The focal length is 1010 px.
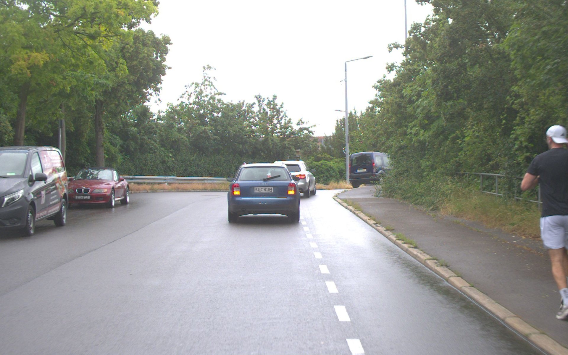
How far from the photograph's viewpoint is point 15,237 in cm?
2066

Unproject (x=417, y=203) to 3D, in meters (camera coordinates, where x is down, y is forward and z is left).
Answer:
(0.93, 31.79, -4.24)

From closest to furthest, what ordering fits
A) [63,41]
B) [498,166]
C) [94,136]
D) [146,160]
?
[498,166]
[63,41]
[94,136]
[146,160]

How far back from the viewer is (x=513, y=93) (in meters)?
21.0

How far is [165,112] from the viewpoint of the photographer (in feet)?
180

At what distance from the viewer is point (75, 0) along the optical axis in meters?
30.1

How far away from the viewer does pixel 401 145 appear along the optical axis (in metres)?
38.5

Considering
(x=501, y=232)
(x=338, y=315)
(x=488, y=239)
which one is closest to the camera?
(x=338, y=315)

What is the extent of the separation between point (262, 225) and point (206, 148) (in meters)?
36.3

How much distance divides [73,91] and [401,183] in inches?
494

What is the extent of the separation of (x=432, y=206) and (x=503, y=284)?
1512 centimetres

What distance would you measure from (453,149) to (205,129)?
106 feet

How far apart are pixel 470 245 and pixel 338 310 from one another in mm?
6952

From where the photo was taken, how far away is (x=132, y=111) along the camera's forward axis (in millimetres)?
51752

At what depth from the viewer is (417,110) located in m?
29.3

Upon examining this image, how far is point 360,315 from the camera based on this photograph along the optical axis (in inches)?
403

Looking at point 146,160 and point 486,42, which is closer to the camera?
point 486,42

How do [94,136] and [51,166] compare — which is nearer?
[51,166]

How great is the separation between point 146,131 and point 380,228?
3300 cm

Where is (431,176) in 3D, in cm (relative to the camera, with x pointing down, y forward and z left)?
(9, 3188, -471)

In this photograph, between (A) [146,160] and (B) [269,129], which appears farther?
(B) [269,129]

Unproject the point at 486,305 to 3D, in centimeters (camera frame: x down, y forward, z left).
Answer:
(141, 1090, -220)

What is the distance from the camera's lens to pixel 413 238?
1855 cm
